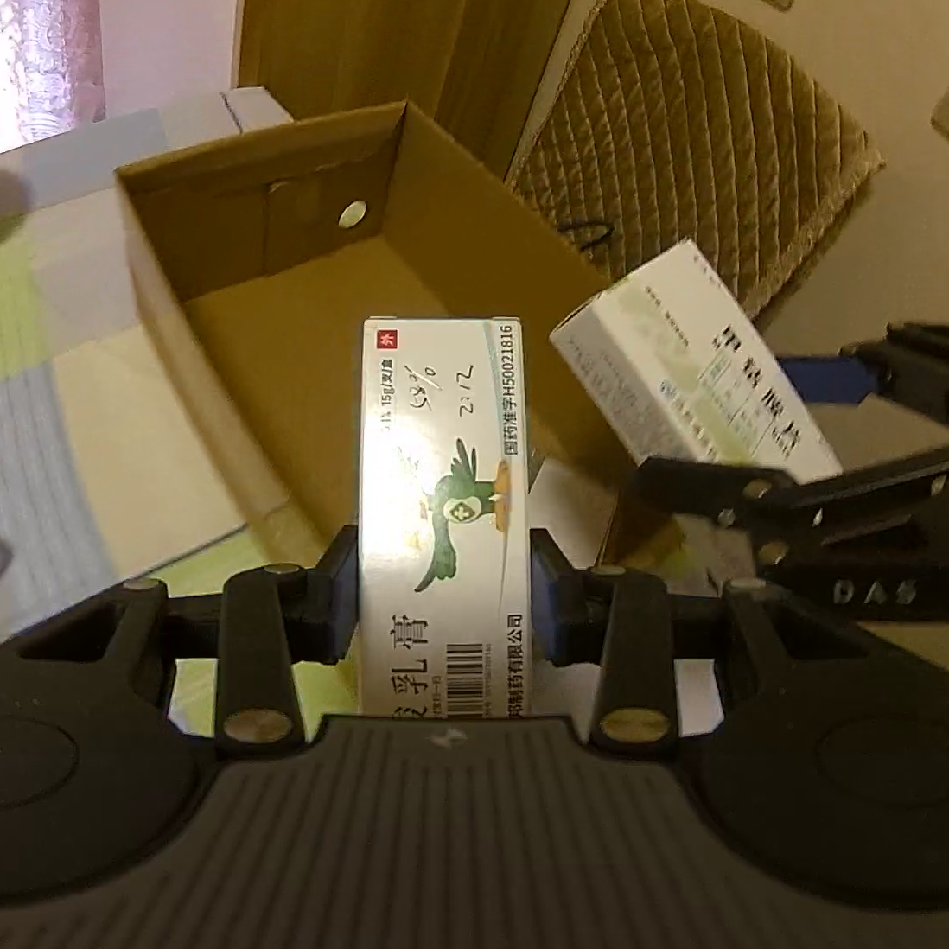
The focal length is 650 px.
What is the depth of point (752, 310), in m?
0.716
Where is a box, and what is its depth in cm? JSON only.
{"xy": [444, 455], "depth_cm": 13.7}
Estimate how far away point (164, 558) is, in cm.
33.8
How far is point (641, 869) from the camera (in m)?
0.042
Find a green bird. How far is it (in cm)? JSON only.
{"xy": [459, 499], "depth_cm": 13.4}
